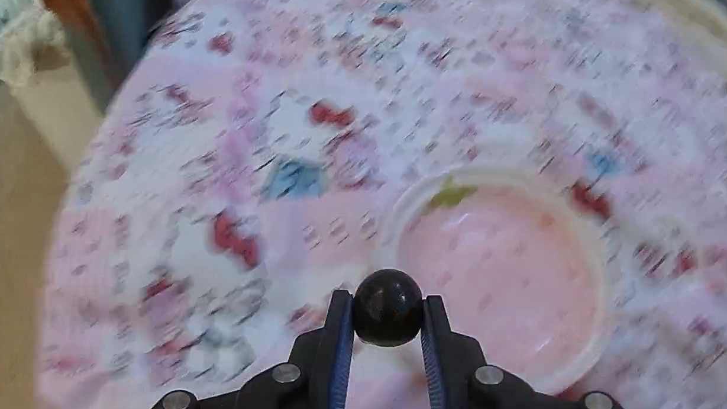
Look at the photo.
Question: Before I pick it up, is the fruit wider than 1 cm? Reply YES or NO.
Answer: YES

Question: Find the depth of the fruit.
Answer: 11.0 cm

